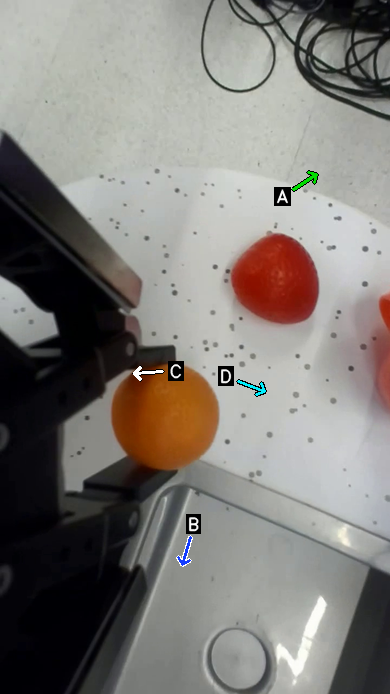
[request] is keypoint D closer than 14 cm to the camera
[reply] no
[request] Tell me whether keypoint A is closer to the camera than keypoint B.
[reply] no
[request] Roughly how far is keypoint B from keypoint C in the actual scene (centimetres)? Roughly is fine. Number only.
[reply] 18
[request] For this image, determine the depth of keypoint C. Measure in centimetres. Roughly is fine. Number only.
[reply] 16
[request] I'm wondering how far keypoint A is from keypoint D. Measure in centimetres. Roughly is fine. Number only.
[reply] 72
